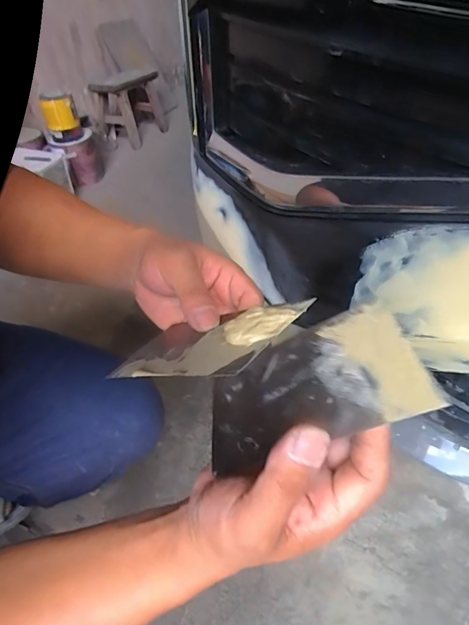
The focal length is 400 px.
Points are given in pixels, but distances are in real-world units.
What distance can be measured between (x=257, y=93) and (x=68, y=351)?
1.079 ft

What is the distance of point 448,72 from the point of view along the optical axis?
0.734 feet

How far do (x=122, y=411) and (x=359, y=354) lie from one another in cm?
27.6

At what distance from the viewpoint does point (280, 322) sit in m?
0.225

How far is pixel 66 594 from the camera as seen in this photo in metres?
0.228

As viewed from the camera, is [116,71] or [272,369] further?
[116,71]

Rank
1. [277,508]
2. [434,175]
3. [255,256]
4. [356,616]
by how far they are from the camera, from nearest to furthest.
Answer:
1. [277,508]
2. [434,175]
3. [255,256]
4. [356,616]

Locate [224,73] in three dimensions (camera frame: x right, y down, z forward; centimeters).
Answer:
(-1.0, -25.0, 42.1)

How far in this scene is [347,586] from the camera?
540 millimetres

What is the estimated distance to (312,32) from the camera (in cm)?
28.3

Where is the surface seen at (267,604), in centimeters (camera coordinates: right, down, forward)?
(4.4, 38.6, 53.3)

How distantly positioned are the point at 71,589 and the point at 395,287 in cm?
27.6

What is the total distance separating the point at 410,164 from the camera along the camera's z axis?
0.932 ft

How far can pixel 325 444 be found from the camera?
195mm

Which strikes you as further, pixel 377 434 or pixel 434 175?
pixel 434 175

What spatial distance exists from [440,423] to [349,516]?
6.93 inches

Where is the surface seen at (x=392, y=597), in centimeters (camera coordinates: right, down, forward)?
(21.1, 38.0, 53.7)

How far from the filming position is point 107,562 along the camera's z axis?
0.235 meters

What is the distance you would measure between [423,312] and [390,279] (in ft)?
0.108

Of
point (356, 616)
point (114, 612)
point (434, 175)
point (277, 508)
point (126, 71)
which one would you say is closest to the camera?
point (277, 508)

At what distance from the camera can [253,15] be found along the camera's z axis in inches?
12.77

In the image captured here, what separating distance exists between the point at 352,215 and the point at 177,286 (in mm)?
152

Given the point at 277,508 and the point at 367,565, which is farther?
the point at 367,565
